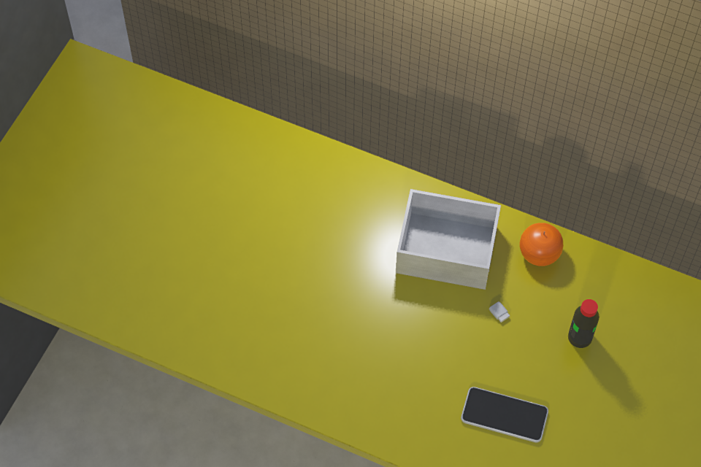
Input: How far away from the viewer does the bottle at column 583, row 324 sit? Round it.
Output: 279 centimeters
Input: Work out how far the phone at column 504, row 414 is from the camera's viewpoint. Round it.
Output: 280 centimeters
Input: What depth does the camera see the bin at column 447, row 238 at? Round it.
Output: 298 centimeters
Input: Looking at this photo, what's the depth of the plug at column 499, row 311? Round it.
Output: 290 centimeters
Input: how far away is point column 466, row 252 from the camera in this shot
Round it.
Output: 297 centimeters
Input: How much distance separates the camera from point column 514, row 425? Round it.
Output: 279 centimeters
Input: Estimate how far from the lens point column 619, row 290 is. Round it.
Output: 293 centimeters
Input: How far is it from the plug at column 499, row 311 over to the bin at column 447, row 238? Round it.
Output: 19 centimeters
